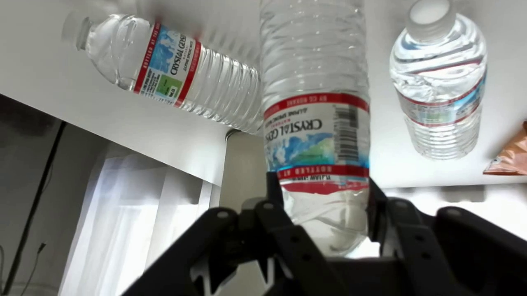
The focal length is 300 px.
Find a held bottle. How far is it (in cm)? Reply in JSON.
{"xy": [317, 127], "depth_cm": 15.7}
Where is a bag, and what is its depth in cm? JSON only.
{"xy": [511, 153], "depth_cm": 37.2}
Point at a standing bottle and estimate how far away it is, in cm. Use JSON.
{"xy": [438, 88], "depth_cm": 20.9}
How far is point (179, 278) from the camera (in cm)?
8.4
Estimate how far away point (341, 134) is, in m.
0.16
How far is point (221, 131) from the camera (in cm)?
49.3
